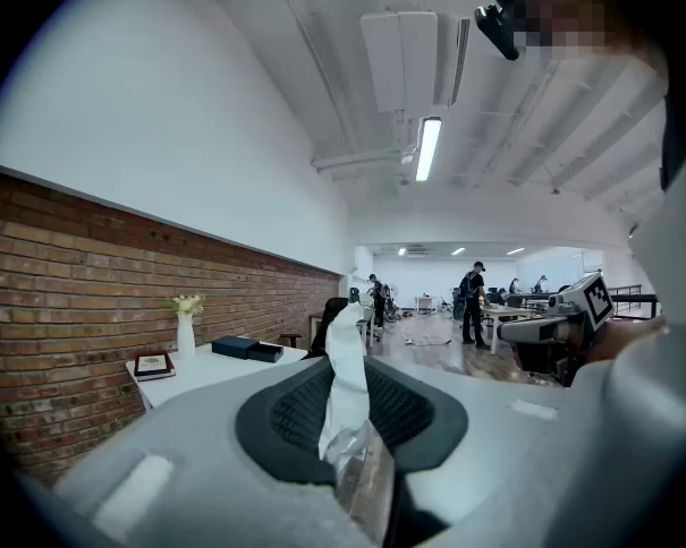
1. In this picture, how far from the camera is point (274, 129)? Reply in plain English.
Looks like 123 cm.
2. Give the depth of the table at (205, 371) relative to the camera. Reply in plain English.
I'd say 58 cm.
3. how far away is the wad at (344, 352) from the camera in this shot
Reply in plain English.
Estimated at 9 cm.
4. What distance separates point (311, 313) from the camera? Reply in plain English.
About 238 cm from the camera.
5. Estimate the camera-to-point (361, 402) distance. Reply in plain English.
Its depth is about 8 cm.
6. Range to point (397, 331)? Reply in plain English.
430 cm, roughly.
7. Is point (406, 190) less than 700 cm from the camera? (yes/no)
yes
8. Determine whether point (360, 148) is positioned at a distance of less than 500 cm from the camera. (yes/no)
yes
